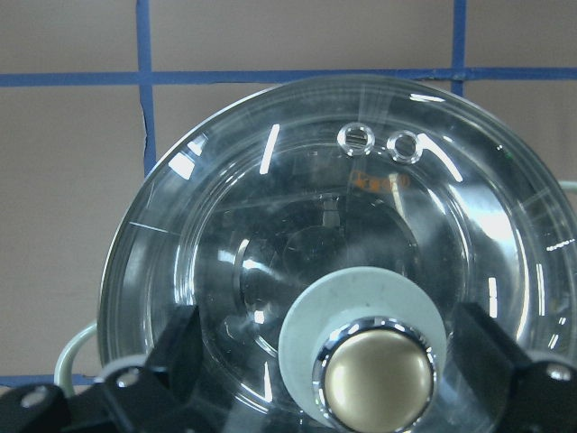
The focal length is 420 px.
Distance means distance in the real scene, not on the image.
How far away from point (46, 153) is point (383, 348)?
0.30 meters

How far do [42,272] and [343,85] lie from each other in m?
0.28

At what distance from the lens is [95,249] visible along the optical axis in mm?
329

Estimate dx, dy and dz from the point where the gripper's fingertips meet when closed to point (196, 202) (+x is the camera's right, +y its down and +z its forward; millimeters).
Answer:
(-60, -45, 48)

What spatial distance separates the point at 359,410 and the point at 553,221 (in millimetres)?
130

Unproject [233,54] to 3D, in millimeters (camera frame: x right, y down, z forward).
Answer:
(-47, -121, 320)

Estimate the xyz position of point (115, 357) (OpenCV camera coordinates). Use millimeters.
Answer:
(-85, 67, 199)

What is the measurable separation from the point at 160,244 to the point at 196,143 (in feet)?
0.17

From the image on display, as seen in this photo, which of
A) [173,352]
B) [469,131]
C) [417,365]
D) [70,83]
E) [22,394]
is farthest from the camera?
[70,83]

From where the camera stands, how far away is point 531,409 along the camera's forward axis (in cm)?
8.5

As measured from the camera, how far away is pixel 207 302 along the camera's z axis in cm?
22.3

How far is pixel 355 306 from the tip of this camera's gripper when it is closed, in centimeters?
1.2

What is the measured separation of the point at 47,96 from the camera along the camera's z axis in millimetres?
317

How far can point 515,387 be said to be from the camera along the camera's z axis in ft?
0.35

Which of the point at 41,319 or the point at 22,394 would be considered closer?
the point at 22,394

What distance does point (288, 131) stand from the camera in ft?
0.67

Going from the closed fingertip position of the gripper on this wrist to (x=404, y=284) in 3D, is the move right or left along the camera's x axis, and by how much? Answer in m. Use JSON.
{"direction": "right", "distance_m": 0.032}

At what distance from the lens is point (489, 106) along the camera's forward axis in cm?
33.1

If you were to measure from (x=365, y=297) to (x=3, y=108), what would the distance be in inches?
12.29

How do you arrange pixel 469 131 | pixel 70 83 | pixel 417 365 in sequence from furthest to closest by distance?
pixel 70 83 > pixel 469 131 > pixel 417 365

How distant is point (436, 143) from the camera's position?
0.664ft

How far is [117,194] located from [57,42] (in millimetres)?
120

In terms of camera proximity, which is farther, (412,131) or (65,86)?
(65,86)

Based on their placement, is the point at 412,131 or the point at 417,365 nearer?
the point at 417,365

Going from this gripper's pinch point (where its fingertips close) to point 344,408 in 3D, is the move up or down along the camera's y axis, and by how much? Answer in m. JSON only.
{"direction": "down", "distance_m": 0.027}

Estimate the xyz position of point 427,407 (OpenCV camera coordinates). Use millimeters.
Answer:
(46, 67, 147)

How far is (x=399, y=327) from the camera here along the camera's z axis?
0.14 meters
